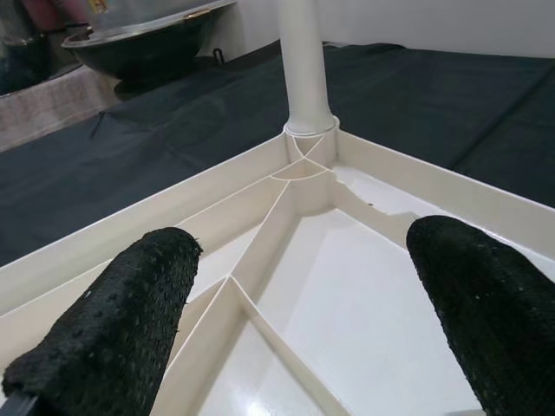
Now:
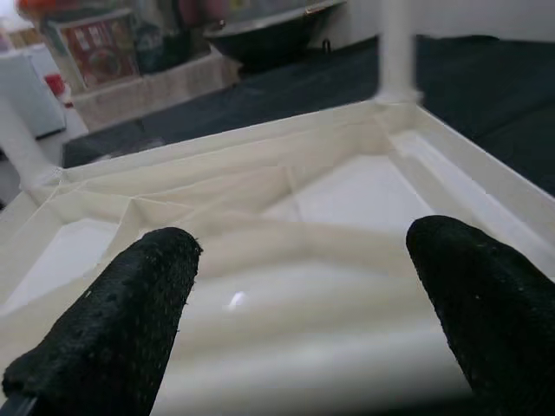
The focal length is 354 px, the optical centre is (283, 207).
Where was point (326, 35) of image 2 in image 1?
[217, 42]
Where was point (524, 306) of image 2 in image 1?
on the gripper
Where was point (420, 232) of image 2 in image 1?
on the gripper
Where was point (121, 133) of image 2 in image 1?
out of view
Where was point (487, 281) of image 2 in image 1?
on the gripper
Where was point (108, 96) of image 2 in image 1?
out of view
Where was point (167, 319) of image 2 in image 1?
on the gripper
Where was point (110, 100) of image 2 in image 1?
out of view
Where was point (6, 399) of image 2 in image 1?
on the gripper
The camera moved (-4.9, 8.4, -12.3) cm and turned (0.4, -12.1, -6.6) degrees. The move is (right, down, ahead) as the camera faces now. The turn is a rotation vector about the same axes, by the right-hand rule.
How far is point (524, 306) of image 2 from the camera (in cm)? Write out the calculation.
In image 1: it moves with the camera, so can't triangulate
Depth: about 6.1 cm
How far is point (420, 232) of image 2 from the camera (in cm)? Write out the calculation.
In image 1: it moves with the camera, so can't triangulate
Depth: about 9.5 cm
